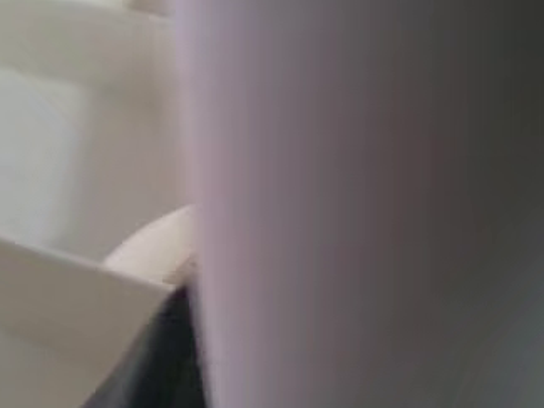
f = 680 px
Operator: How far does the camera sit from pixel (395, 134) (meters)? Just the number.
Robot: 0.049
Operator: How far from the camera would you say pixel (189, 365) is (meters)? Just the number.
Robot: 0.065
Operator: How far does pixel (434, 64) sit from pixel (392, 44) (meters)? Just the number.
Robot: 0.003
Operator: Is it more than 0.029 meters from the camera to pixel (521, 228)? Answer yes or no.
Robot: yes
